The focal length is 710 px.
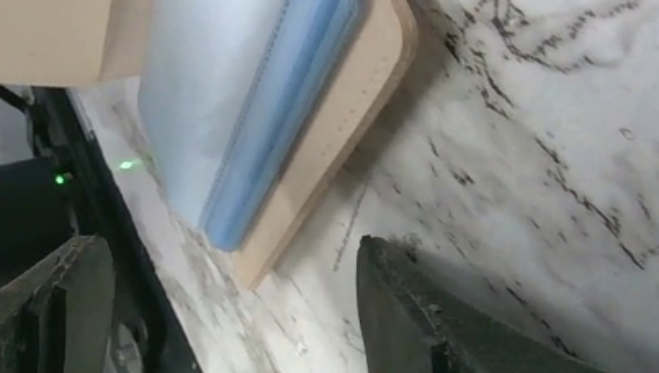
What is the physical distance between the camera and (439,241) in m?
0.136

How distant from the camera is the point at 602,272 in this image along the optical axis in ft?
0.351

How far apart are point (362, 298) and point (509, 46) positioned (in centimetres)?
5.8

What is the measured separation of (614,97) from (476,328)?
36 millimetres

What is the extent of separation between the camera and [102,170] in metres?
0.338

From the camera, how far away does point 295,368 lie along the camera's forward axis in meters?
0.202

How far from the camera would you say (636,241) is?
101 millimetres

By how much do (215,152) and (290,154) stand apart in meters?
0.026

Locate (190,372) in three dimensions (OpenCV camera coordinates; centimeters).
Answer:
(-5.8, 7.7, 29.3)

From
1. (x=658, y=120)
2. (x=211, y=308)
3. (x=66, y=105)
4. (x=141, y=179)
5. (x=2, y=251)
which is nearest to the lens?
(x=658, y=120)

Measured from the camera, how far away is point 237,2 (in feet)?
0.467

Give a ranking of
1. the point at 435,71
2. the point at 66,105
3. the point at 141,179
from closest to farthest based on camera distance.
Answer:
the point at 435,71 < the point at 141,179 < the point at 66,105

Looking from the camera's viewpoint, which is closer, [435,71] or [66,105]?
[435,71]

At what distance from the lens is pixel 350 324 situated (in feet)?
0.558

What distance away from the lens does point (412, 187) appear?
0.456ft

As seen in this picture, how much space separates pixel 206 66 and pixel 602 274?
95 millimetres

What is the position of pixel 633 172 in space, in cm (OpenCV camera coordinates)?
(4.0, -0.2, 9.9)

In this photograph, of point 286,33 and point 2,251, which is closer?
point 286,33

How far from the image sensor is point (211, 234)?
0.187m

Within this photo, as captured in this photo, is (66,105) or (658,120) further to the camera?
(66,105)

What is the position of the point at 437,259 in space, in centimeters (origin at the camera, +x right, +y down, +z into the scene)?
(2.0, 1.4, 13.8)

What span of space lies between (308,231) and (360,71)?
0.192 ft
